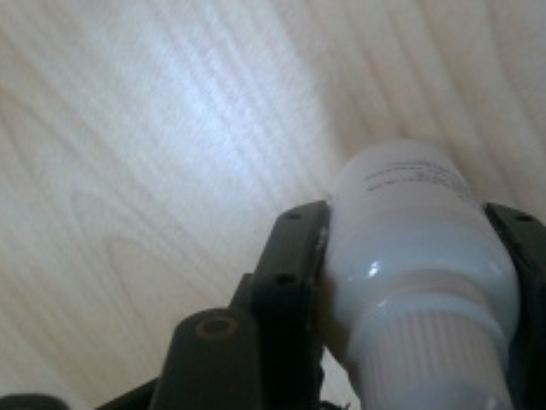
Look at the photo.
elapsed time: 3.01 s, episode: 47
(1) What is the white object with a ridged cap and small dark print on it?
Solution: It is a white plastic bottle with a screw cap.
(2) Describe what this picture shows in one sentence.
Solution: A black gripper has its two jaws on either side of a white bottle with a ridged cap, over a pale wood-grain surface.
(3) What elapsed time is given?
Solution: The elapsed time given is 3.01 s.
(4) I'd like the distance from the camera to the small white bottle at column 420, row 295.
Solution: 0.068 meters
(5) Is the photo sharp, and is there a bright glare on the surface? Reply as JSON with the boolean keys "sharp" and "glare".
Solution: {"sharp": false, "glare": true}
